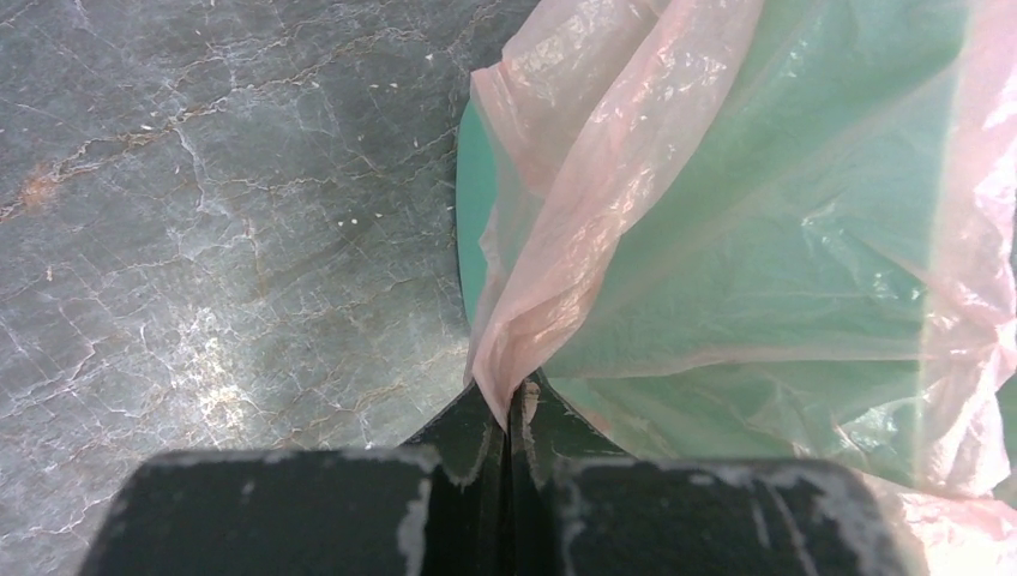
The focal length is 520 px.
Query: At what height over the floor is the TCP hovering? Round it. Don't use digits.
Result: Sixteen centimetres
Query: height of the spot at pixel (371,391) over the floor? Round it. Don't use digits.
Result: Zero centimetres
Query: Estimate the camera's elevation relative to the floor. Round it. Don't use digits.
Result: Thirty centimetres
